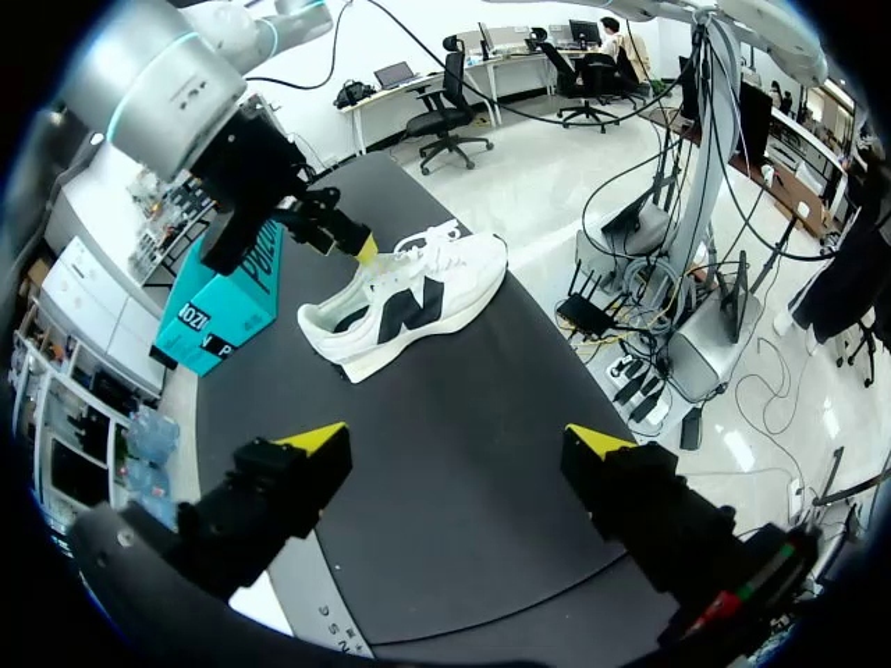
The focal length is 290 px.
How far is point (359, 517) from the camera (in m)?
0.286
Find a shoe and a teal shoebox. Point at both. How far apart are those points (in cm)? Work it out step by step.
Shoe: at (425, 291), depth ~ 35.3 cm
Teal shoebox: at (215, 312), depth ~ 42.3 cm
Gap in the image plane ~ 41.7 cm
Depth gap = 42.3 - 35.3 = 7.0 cm
Straight-line distance = sqrt(gap in the image plane**2 + depth gap**2) = sqrt(41.7**2 + 7.0**2) = 42.3 cm
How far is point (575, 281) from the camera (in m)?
1.127
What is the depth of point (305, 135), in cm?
236.2
